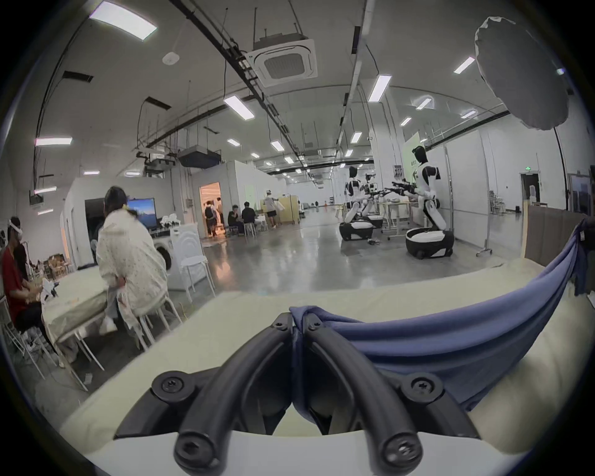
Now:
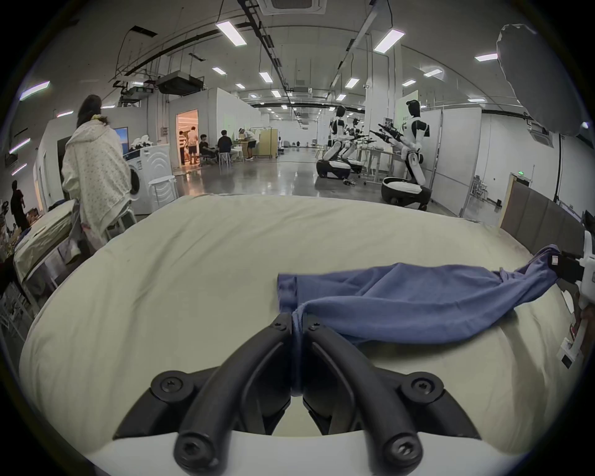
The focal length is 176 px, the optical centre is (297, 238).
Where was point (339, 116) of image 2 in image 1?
[352, 177]
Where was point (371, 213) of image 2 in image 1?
[403, 301]
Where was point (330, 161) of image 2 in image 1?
[352, 223]
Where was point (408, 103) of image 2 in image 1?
[414, 151]
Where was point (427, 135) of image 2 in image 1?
[438, 178]
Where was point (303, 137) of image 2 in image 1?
[320, 196]
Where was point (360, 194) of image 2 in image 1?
[386, 253]
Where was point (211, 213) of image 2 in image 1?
[256, 322]
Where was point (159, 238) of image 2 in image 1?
[212, 351]
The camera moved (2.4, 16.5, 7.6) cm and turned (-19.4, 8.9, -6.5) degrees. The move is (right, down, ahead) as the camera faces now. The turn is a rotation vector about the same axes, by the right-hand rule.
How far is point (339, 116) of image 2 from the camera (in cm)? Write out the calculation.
Same point in image 1: (352, 177)
Lens distortion: too large to triangulate
Depth ≈ 299.0 cm
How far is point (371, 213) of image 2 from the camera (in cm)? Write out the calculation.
Same point in image 1: (403, 301)
Lens distortion: too large to triangulate
Depth ≈ 61.1 cm
